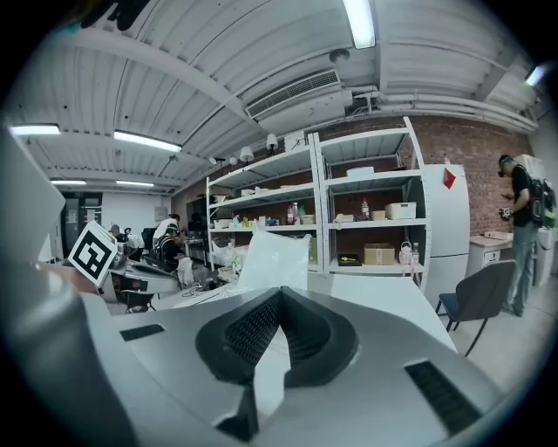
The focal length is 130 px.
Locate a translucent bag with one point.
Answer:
(275, 256)

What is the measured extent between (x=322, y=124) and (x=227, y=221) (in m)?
2.103

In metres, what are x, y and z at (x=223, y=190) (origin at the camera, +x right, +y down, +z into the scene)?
(-1.249, -0.721, 2.745)

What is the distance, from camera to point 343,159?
5.174ft

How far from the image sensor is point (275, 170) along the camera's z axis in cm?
191.4

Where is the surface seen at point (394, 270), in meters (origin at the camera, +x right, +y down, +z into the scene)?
(1.019, 0.417, 0.915)

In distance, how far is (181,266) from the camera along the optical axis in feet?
6.575

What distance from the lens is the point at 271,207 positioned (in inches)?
89.48

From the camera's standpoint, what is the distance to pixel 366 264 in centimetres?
109.8

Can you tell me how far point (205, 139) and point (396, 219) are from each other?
333.5 cm

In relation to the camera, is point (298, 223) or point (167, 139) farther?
point (167, 139)

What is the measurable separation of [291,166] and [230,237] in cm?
188.8

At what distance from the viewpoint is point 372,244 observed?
4.206ft

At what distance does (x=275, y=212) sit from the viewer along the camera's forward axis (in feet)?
7.344

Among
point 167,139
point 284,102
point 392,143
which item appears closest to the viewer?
point 392,143

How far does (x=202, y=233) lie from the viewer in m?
2.768

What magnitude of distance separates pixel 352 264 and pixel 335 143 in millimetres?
1221

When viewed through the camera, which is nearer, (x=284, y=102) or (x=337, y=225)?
(x=337, y=225)
